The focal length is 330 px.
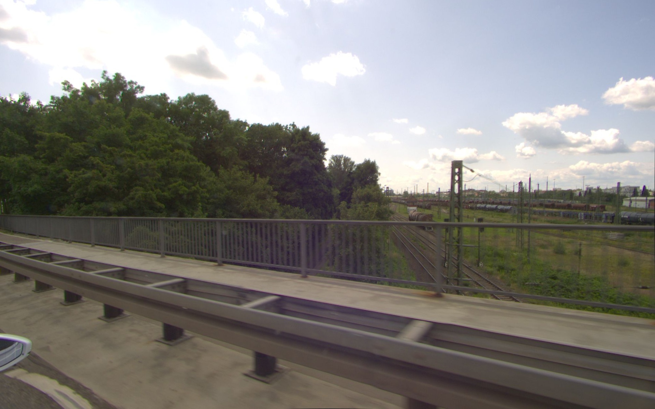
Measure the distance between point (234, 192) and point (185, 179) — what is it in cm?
783

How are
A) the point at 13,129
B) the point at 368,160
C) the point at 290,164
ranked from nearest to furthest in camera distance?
the point at 13,129
the point at 290,164
the point at 368,160

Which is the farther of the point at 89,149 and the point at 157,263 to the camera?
the point at 89,149

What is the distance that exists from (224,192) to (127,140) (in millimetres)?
8690

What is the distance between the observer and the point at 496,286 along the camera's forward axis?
36293 millimetres

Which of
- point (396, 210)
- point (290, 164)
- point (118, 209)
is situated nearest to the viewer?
point (118, 209)

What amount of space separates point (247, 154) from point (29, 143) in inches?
1326

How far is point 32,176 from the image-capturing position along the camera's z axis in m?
20.7

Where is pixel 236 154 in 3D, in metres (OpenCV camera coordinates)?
(-13.29, -7.93, 48.81)

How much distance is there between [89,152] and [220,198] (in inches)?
403

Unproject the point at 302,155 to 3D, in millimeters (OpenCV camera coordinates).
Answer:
(-4014, -8376, 53330)

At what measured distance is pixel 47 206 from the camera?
2247 cm

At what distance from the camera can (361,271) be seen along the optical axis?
21923mm

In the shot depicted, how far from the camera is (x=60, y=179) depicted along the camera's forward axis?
23.6m

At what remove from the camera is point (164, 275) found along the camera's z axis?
6.49 meters

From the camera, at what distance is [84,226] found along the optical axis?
1200 centimetres

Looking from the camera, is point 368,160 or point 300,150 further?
point 368,160

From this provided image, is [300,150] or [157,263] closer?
[157,263]

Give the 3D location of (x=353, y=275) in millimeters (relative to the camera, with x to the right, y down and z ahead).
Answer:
(1942, 4718, 25158)

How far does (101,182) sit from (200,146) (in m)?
26.7

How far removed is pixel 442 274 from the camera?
4242 centimetres

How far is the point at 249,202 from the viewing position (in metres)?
31.9

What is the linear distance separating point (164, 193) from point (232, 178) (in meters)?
12.5
